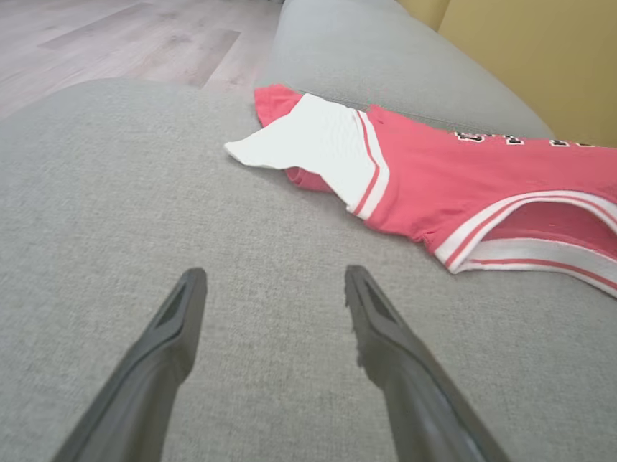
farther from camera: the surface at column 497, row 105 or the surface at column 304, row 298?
The surface at column 497, row 105
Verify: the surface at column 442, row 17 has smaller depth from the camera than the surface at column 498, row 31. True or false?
False
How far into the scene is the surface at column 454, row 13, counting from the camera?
1.344 m
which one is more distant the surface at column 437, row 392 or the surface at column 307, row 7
The surface at column 307, row 7
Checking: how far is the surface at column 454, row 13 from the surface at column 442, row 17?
0.120 m
